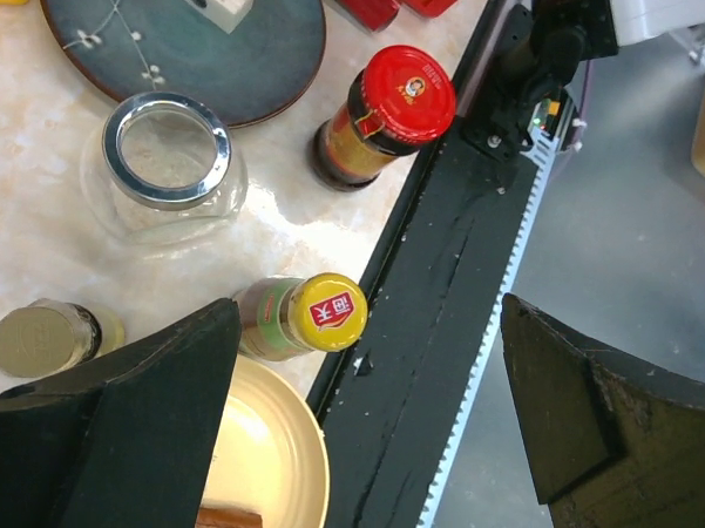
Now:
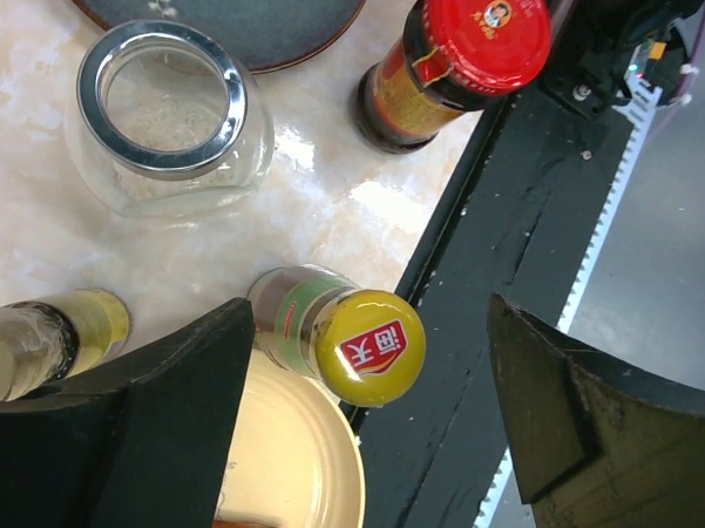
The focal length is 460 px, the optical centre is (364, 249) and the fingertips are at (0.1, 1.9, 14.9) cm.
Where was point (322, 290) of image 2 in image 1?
[297, 281]
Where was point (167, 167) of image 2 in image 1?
[167, 199]
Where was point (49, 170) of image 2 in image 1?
[54, 208]
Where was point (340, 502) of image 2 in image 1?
[308, 488]
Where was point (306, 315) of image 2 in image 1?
[283, 299]
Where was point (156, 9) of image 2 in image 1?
[148, 78]
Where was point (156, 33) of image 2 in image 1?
[163, 100]
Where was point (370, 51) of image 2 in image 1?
[322, 109]
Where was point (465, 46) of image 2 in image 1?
[392, 109]
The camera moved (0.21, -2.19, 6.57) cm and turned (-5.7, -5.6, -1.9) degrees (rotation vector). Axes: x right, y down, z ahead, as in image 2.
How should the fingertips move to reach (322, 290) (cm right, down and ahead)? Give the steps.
In image 1: (297, 281)
Lens distortion: small
Without the rotation = (297, 281) rotated by (5.7, 5.6, 1.9) degrees = (342, 234)
Parallax in y = 234 − 290 = -56 px
Pixels from centre = 234 − 249 = -15 px
Depth = (focal length × move down − pixels from centre × move ahead) / parallax = (460 × (-2.19) − (-15) × 6.57) / (-56) = (-1007.4 − (-98.55)) / (-56) = -908.85 / (-56) = 16.2 cm
Right of the camera = (x − centre x) × depth / focal length = (322 − 364) × 16.2 / 460 = -1.5 cm
Down from the camera = (y − centre y) × depth / focal length = (290 − 249) × 16.2 / 460 = 1.4 cm
From the fingertips = (right, down, depth) − fingertips = (-1.5, 1.4, 16.2) − (0.1, 1.9, 14.9) = (-1.6, -0.5, 1.3) cm
Between the fingers? maybe
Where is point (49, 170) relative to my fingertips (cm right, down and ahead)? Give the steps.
In image 1: (54, 208)
Lens distortion: small
Without the rotation = (54, 208) rotated by (5.7, 5.6, 1.9) degrees = (114, 156)
Parallax in x = 114 − 49 = 65 px
Pixels from centre = 114 − 364 = -250 px
Depth = (focal length × move right − pixels from centre × move ahead) / parallax = (460 × 0.21 − (-250) × 6.57) / 65 = (96.6 − (-1642.5)) / 65 = 1739.1 / 65 = 26.8 cm
Right of the camera ≈ -18.6 cm
Down from the camera ≈ -4.7 cm
From the fingertips = (right, down, depth) − fingertips = (-18.6, -4.7, 26.8) − (0.1, 1.9, 14.9) = (-18.7, -6.6, 11.9) cm
Between the fingers? no
